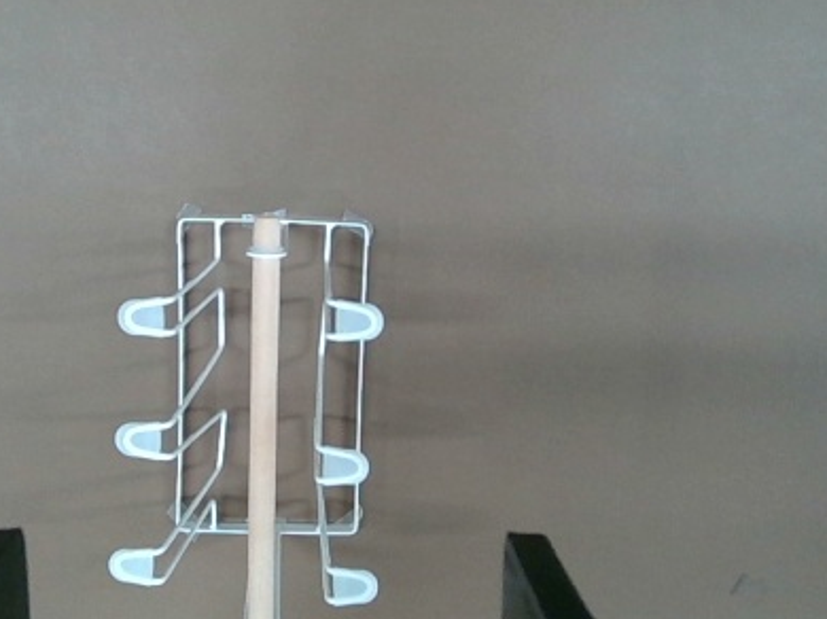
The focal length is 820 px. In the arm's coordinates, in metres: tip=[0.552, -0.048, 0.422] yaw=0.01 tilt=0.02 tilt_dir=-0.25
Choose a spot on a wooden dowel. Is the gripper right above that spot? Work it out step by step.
Wooden dowel: pixel (264, 316)
Where the gripper would land: (290, 304)
Error right in the picture ≈ -0.011 m
Error up in the picture ≈ 0.018 m
Picture right, in the arm's axes = (cos(yaw), sin(yaw)) = (cos(0.01), sin(0.01)) = (1.000, 0.010)
Picture up, in the arm's axes = (-sin(yaw), cos(yaw)) = (-0.010, 1.000)
Move = error right * picture right + error up * picture up = -0.011 * (1.000, 0.010) + 0.018 * (-0.010, 1.000) = (-0.011, 0.018) m
Goal = tip + move = (0.552, -0.048) + (-0.011, 0.018) = (0.541, -0.030) m
Length of the move = sqrt((-0.011)^2 + 0.018^2) = 0.021 m
Lined up (within 0.02 m)? 0.021 >= 0.02, so no
